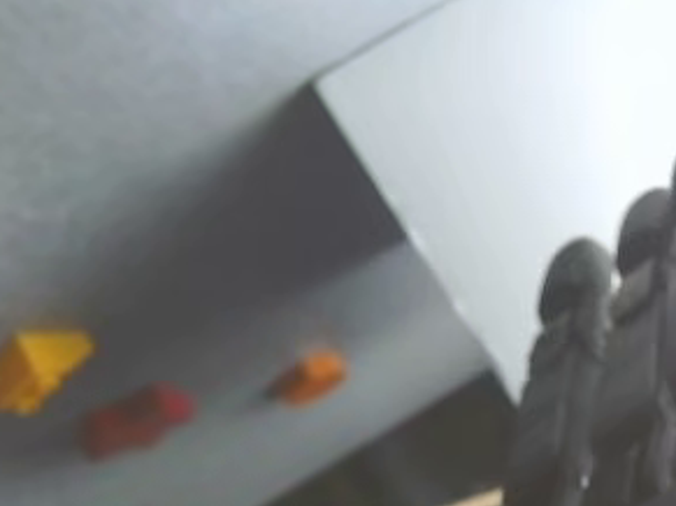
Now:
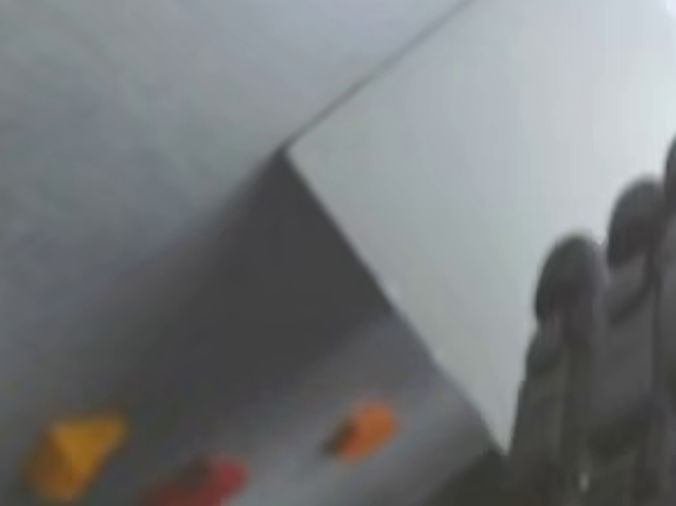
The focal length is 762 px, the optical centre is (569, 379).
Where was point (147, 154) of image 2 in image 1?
[183, 64]
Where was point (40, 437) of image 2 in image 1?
[2, 344]
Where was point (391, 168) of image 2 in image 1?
[424, 115]
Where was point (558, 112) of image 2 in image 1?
[596, 84]
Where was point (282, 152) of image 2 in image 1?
[311, 83]
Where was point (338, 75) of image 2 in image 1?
[381, 13]
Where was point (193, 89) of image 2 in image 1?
[244, 5]
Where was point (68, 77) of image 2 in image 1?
out of view
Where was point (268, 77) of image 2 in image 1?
[316, 5]
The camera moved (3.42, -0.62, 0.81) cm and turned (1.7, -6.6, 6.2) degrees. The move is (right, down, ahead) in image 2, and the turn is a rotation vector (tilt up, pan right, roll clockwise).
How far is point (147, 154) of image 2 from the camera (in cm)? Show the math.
Same point in image 1: (183, 64)
Lens distortion: small
Corrected for the turn = (183, 64) rotated by (-1.7, 6.6, -6.2) degrees = (263, 141)
Shift in x = 263 - 147 = 116 px
Pixels from centre = 263 - 569 = -306 px
Depth = (focal length * move right - pixels from centre * move ahead) / shift = (762 * 3.42 - (-306) * 0.81) / 116 = (2606.04 - (-247.86)) / 116 = 2853.9 / 116 = 24.6 cm
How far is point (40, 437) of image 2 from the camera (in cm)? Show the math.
Same point in image 1: (2, 344)
Lens distortion: small
Corrected for the turn = (2, 344) rotated by (-1.7, 6.6, -6.2) degrees = (129, 421)
Shift in x = 129 - 40 = 89 px
Pixels from centre = 129 - 569 = -440 px
Depth = (focal length * move right - pixels from centre * move ahead) / shift = (762 * 3.42 - (-440) * 0.81) / 89 = (2606.04 - (-356.4)) / 89 = 2962.44 / 89 = 33.3 cm
